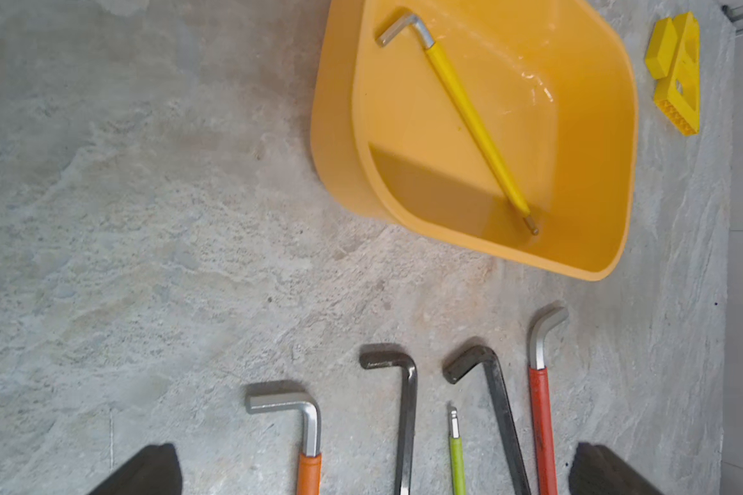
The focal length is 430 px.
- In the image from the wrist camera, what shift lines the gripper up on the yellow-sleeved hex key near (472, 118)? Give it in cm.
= right by 6.4 and up by 1.2
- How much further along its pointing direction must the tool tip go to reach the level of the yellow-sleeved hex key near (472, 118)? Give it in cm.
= 22.4
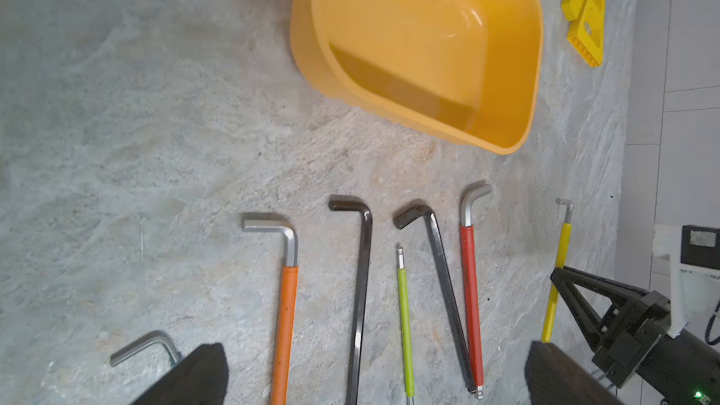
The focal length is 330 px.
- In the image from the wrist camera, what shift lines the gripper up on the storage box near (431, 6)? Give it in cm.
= right by 5.2 and up by 7.1
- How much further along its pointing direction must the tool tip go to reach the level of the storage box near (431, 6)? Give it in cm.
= 28.6
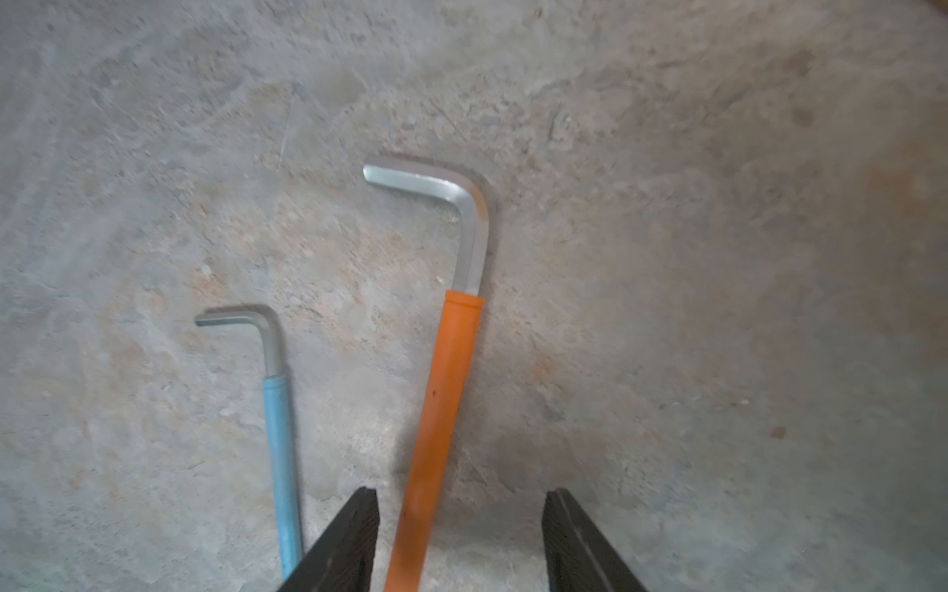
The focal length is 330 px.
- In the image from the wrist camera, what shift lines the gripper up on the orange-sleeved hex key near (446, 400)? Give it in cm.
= left by 0.5 and up by 2.2
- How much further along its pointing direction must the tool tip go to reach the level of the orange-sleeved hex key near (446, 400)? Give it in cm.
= 1.4
